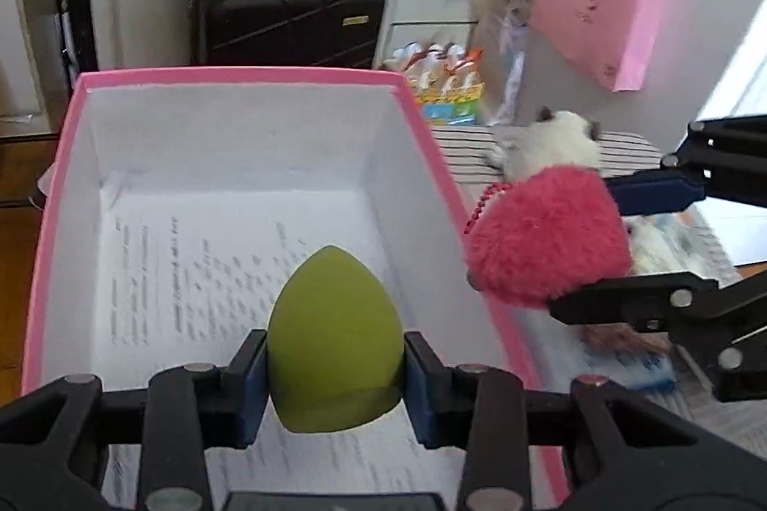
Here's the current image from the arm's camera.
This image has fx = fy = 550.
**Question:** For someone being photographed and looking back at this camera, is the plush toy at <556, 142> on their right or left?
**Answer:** Left.

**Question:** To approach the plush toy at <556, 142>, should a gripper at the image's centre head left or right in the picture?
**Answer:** Right.

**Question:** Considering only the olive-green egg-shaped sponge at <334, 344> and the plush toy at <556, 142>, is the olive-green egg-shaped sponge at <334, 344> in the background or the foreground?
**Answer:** The foreground.

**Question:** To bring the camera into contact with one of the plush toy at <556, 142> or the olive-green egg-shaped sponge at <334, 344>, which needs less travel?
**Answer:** The olive-green egg-shaped sponge.

